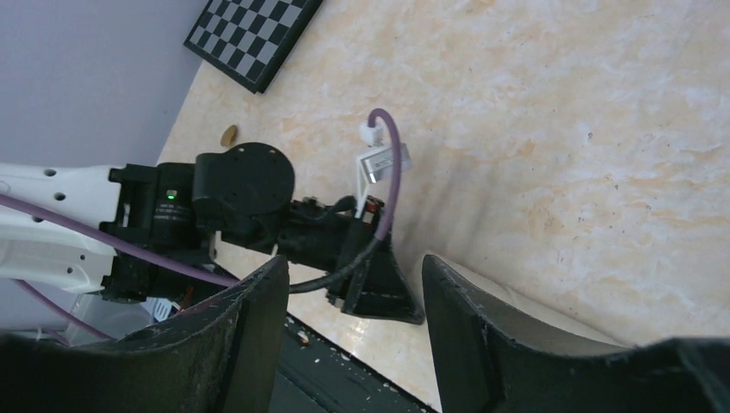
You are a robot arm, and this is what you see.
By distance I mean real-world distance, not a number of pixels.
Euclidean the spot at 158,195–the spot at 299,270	22.6 centimeters
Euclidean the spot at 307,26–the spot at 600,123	46.9 centimeters
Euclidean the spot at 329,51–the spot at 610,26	36.8 centimeters
